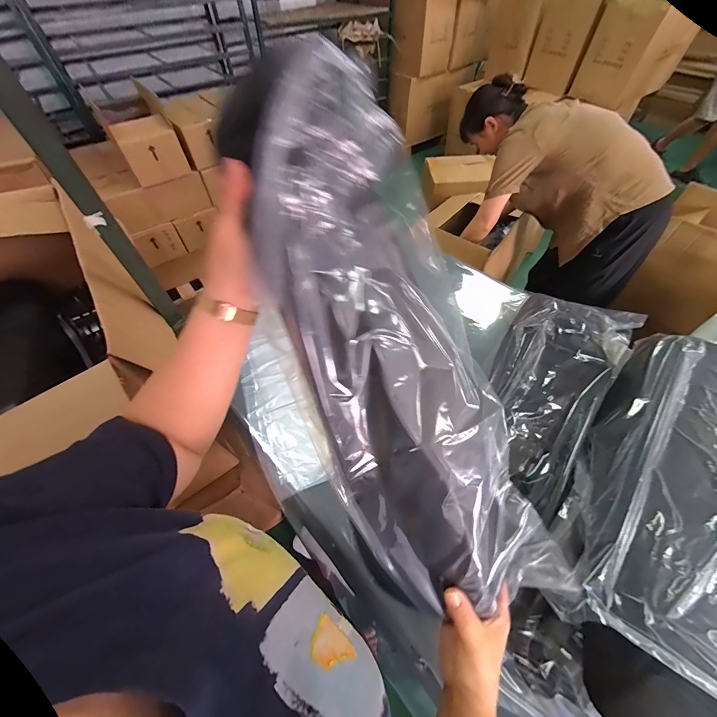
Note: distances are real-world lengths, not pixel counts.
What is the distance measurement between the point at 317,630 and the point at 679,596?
1.217 feet

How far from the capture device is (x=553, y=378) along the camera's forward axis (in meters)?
0.586

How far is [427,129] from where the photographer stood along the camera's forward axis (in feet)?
7.646

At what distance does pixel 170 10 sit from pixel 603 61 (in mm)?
2194

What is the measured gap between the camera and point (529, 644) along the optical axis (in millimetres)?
400

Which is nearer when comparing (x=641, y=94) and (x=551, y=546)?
(x=551, y=546)

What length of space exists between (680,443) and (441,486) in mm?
412

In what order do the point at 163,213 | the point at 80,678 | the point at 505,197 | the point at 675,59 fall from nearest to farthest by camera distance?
the point at 80,678 → the point at 505,197 → the point at 163,213 → the point at 675,59

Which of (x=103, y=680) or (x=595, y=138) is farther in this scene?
(x=595, y=138)

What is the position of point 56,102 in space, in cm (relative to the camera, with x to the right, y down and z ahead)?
(-155.8, -132.1, 159.4)

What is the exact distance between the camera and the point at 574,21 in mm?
1667

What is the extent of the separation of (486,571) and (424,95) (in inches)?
105.47

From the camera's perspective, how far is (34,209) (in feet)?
2.648

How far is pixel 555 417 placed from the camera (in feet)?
1.818

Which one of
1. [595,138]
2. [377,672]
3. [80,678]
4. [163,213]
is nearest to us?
[80,678]

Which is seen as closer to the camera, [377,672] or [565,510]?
[377,672]

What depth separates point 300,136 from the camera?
21.2 centimetres

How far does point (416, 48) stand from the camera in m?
1.837

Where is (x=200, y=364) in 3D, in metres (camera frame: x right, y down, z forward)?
(-0.164, 0.006, 0.321)

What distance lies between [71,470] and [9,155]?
5.473 feet

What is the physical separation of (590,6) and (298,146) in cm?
250.0

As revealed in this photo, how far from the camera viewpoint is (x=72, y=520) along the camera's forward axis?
0.207 m

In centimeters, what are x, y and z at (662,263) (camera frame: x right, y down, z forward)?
(123.7, -38.9, 125.9)
